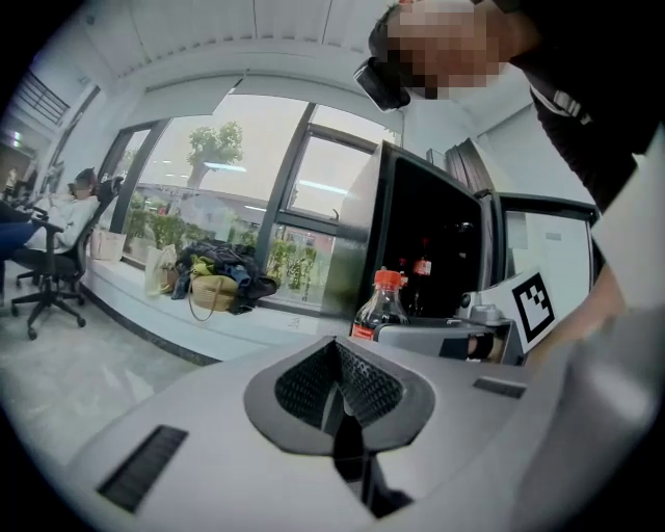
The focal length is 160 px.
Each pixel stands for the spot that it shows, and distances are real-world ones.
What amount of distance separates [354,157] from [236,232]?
3.785ft

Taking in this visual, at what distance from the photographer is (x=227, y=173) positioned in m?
1.02

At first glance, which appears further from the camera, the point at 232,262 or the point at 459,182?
the point at 232,262

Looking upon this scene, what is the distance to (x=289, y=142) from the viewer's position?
1.02 meters

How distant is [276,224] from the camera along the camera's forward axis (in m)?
1.07

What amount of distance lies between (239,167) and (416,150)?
1.45m

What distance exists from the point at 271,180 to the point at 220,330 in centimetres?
107.9

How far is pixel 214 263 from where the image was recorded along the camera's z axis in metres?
0.73

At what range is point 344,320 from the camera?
0.31 metres

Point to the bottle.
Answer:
(379, 304)

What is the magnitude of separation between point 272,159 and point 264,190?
282 millimetres

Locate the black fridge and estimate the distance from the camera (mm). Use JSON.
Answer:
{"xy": [430, 244], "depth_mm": 481}

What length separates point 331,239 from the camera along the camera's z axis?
3.826 ft

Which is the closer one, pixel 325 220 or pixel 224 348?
pixel 224 348

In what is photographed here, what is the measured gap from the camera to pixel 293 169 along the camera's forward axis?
1068mm

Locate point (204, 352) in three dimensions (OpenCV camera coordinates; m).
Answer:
(-0.758, 0.527, 0.687)

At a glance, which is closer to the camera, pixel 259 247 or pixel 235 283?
pixel 235 283

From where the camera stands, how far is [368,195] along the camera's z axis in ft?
1.05

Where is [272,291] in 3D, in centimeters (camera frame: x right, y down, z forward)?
(-40.3, 18.8, 98.5)
